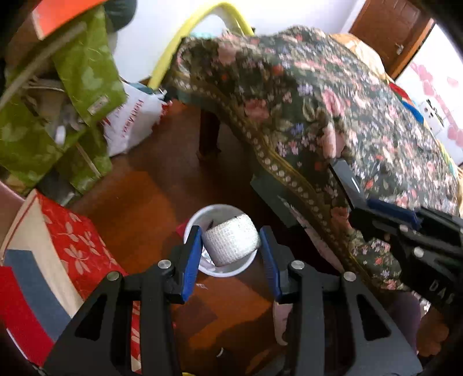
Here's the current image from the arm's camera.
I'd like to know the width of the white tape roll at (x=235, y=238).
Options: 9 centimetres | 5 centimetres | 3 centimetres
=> 3 centimetres
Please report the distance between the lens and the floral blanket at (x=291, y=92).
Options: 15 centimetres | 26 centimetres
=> 26 centimetres
